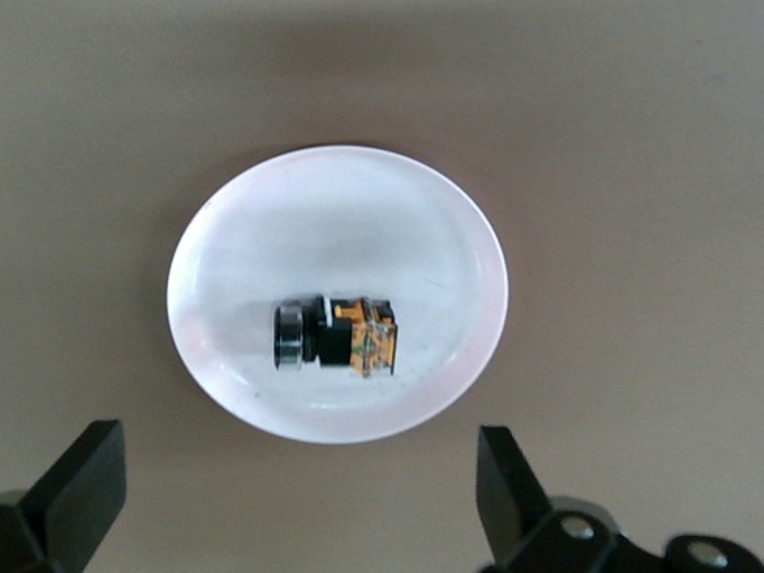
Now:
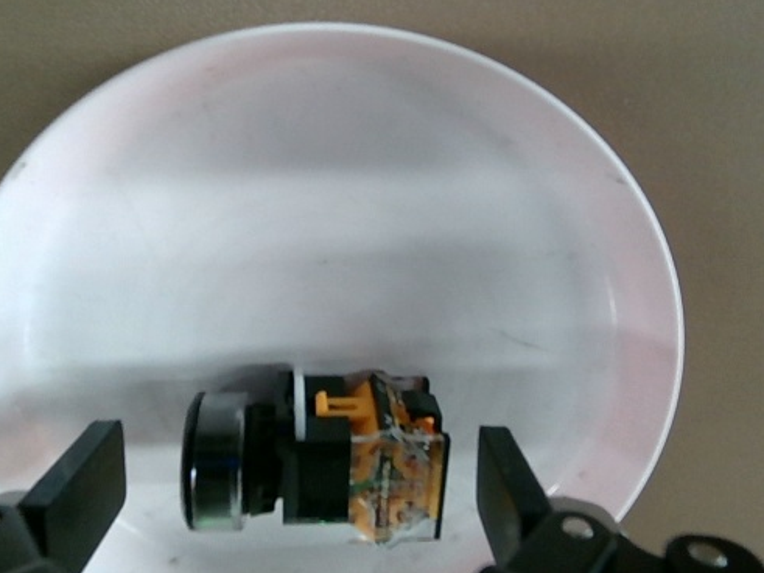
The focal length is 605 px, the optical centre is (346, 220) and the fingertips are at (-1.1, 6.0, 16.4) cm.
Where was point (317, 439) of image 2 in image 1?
[336, 327]
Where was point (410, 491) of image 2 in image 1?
[379, 351]
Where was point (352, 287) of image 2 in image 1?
[353, 256]
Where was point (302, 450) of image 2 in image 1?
[329, 332]
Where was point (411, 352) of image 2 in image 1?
[381, 287]
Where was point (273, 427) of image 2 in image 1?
[315, 320]
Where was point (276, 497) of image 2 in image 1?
[316, 354]
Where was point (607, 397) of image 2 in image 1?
[477, 312]
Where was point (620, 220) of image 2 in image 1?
[480, 232]
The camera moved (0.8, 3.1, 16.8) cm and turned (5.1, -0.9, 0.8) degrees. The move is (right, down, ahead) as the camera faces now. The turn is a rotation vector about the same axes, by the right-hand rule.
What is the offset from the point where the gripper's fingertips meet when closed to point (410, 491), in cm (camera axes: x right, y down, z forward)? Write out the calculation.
Match in image 1: (379, 351)
Lens distortion: small
With the camera's turn undone = (379, 351) rotated by (-5.1, 0.9, -0.8) degrees = (392, 408)
Shift in y = 408 - 491 = -83 px
Pixels from centre = 408 - 220 = 188 px
Depth = (focal length · move down - pixels from centre · move ahead) / shift = (605 · 3.1 - 188 · 16.8) / (-83) = (1875.5 - 3158.4) / (-83) = -1282.9 / (-83) = 15.5 cm
Right of the camera = (x - centre x) · depth / focal length = (410 - 346) · 15.5 / 605 = 1.6 cm
Down from the camera = (y - centre y) · depth / focal length = (491 - 220) · 15.5 / 605 = 6.9 cm
From the fingertips = (right, down, depth) - fingertips = (1.6, 6.9, 15.5) - (-1.1, 6.0, 16.4) = (2.7, 0.9, -0.9) cm
If I closed now, would that point be between the fingertips? maybe
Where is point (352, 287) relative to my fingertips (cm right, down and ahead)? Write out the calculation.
Match in image 1: (353, 256)
Lens distortion: small
With the camera's turn undone = (353, 256) rotated by (-5.1, 0.9, -0.8) degrees = (364, 310)
Shift in y = 310 - 287 = 23 px
Pixels from centre = 310 - 220 = 90 px
Depth = (focal length · move down - pixels from centre · move ahead) / shift = (605 · 3.1 - 90 · 16.8) / 23 = (1875.5 - 1512) / 23 = 363.5 / 23 = 15.8 cm
Right of the camera = (x - centre x) · depth / focal length = (352 - 346) · 15.8 / 605 = 0.2 cm
Down from the camera = (y - centre y) · depth / focal length = (287 - 220) · 15.8 / 605 = 1.7 cm
From the fingertips = (right, down, depth) - fingertips = (0.2, 1.7, 15.8) - (-1.1, 6.0, 16.4) = (1.3, -4.3, -0.6) cm
If I closed now, would that point be between the fingertips? no
